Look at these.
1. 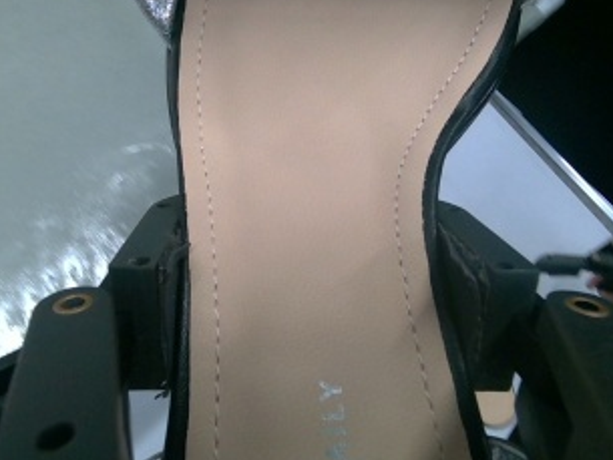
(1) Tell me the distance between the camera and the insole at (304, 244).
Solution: Roughly 8.5cm from the viewpoint.
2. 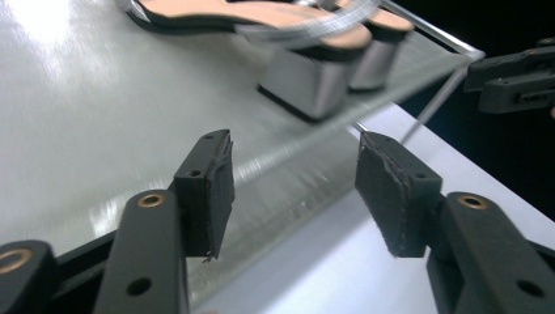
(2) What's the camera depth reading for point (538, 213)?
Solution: The camera is 46.0cm from point (538, 213).
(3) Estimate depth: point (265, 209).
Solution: The depth is 34.7cm.
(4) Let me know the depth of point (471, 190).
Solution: I'd say 46.0cm.
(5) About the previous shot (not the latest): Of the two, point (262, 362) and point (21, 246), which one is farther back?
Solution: My answer is point (21, 246).
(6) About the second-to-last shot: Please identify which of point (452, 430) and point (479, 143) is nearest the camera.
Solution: That would be point (452, 430).
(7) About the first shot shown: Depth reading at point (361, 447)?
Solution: Looks like 7.3cm.
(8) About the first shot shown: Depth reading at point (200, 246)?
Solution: Depth: 8.4cm.
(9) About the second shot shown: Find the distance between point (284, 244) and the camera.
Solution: It's roughly 32.6cm from the lens.
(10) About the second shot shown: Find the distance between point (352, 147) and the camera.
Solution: That's 46.0cm.
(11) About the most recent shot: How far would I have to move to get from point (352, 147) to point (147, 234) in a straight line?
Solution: About 42.8cm apart.
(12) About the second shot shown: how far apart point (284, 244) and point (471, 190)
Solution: roughly 34.0cm
